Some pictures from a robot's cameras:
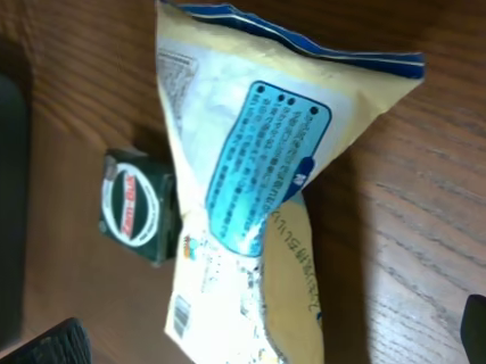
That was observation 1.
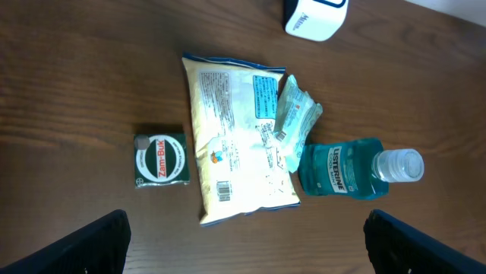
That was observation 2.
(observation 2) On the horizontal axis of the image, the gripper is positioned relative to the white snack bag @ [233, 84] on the right.
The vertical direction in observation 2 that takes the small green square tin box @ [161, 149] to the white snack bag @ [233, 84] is up.
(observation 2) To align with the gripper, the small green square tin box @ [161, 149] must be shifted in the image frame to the right.
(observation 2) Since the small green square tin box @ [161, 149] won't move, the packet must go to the left in the image to meet it.
